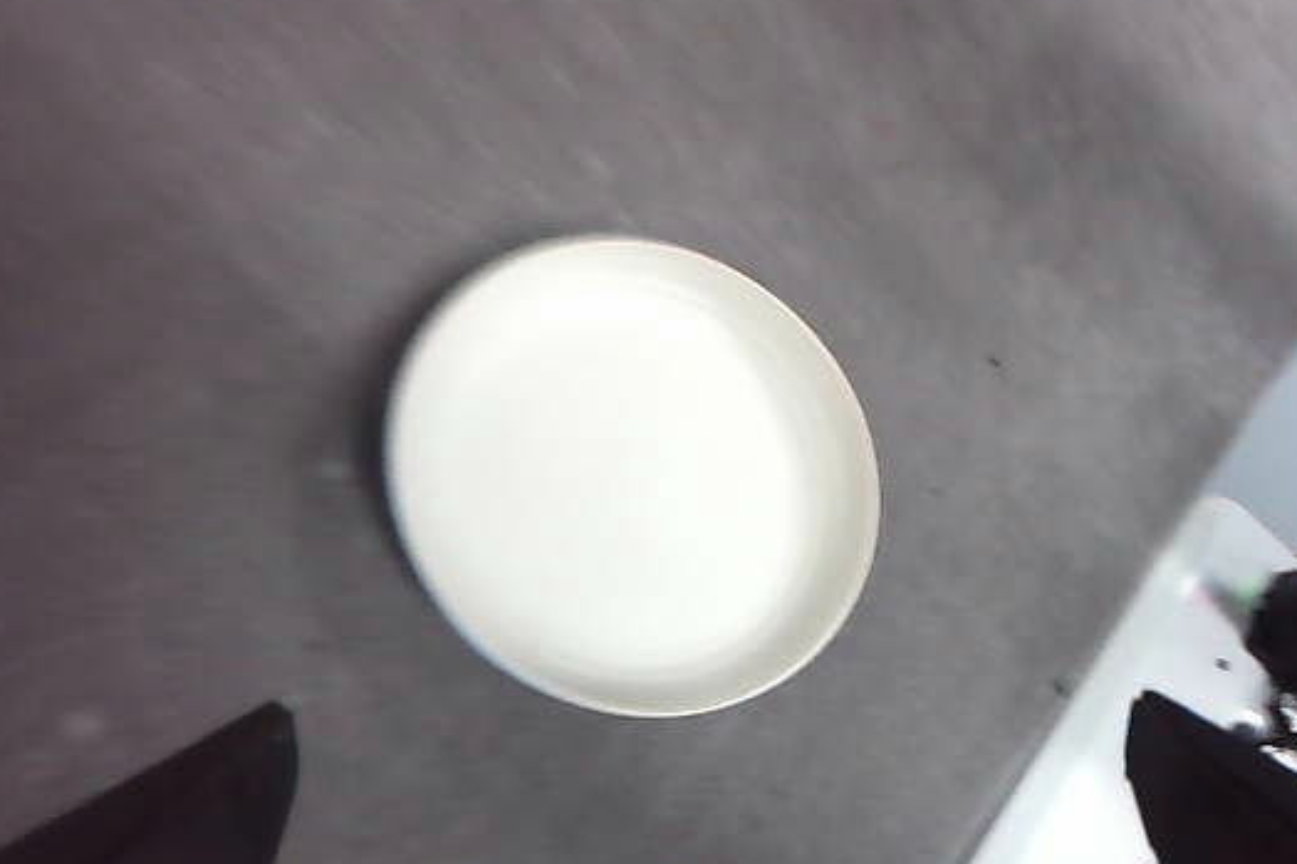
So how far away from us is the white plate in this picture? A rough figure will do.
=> 0.48 m
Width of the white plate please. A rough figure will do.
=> 0.21 m
